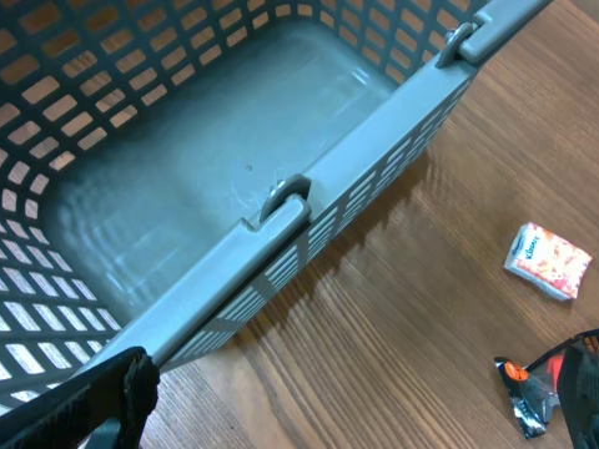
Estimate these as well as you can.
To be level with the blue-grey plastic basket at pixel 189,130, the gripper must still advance 347 millimetres.
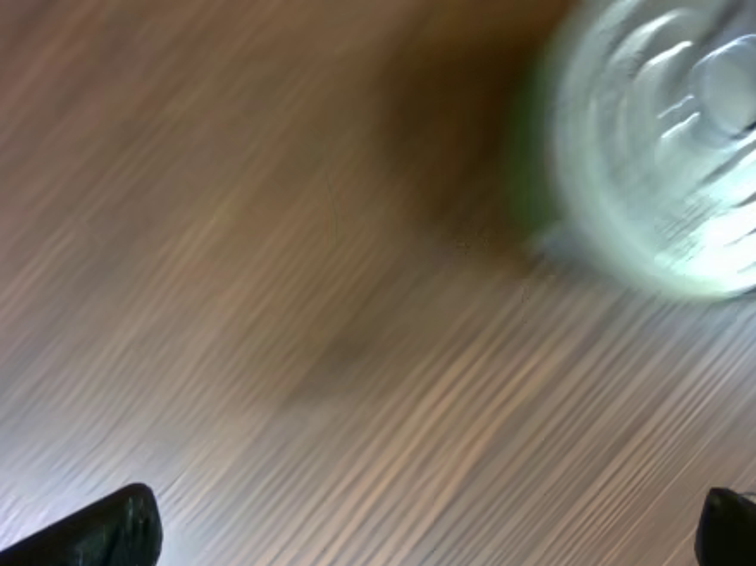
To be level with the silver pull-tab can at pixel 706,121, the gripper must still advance 53 millimetres.
